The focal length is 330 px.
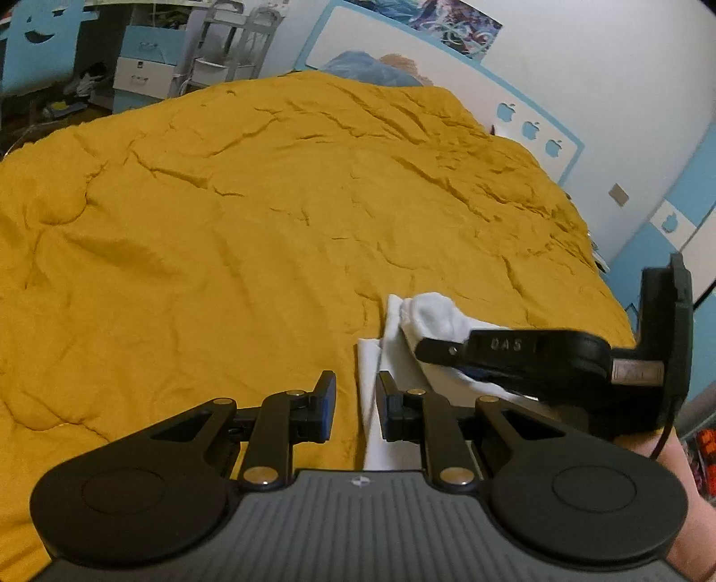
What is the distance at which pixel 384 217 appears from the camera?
0.546 m

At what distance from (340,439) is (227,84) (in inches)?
32.00

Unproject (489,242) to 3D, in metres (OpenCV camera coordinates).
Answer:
(0.289, -0.126, 0.697)

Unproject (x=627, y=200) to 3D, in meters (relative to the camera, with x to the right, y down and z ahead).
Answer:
(1.729, -0.640, 1.560)

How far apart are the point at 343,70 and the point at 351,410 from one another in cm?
122.2

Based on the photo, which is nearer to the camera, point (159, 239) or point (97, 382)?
point (97, 382)

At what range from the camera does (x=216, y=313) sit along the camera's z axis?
0.886 ft

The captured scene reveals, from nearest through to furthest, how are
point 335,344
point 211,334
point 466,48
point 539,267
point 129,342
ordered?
1. point 129,342
2. point 211,334
3. point 335,344
4. point 539,267
5. point 466,48

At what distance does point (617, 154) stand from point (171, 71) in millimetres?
2475

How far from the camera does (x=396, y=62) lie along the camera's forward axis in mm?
1375

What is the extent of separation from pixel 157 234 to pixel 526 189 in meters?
1.265

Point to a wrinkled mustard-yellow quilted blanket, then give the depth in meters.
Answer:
(250, 215), 0.381 meters

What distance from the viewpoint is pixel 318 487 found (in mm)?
57

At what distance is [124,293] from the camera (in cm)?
23.2

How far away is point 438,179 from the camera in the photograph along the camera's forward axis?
863 mm

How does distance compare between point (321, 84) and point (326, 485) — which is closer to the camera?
point (326, 485)

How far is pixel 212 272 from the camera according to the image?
29.6cm

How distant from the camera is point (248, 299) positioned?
29.7cm
